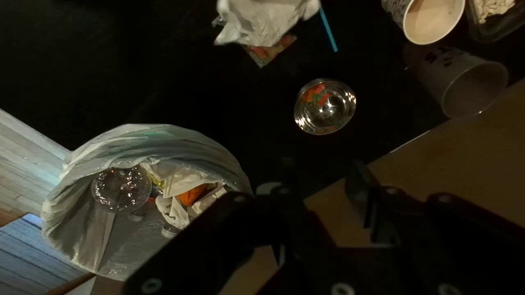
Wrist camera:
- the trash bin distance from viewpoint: 47 cm
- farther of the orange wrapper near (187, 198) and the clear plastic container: The clear plastic container
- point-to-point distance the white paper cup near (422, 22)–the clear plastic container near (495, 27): 16 cm
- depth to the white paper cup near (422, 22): 49 cm
